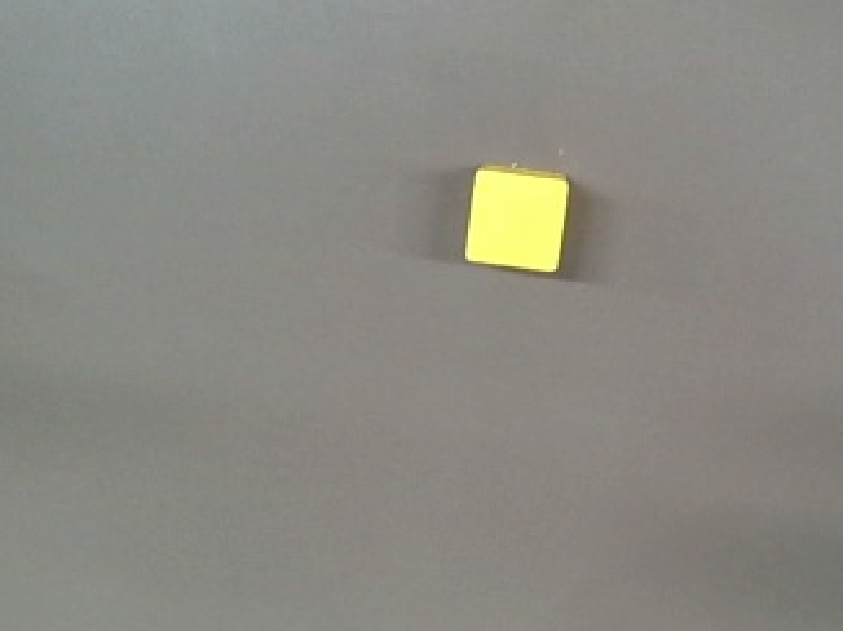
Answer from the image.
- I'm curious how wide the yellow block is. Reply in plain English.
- To fit around the yellow block, the fingers should spread 1.9in.
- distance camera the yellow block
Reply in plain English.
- The yellow block is at a depth of 20.9in.
